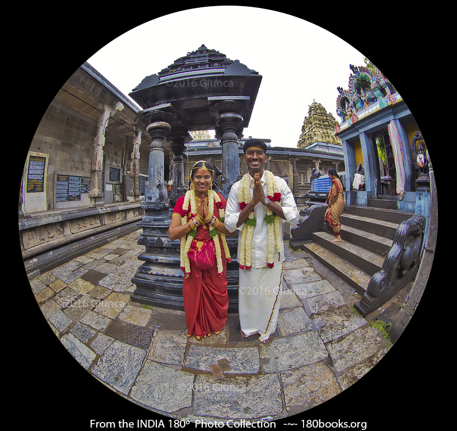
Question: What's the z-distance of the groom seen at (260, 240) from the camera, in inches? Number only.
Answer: 63.6

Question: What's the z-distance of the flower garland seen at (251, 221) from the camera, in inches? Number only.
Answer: 63.2

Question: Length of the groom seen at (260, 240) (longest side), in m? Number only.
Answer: 1.723

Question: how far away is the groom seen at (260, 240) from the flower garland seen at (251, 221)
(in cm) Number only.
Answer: 17.9

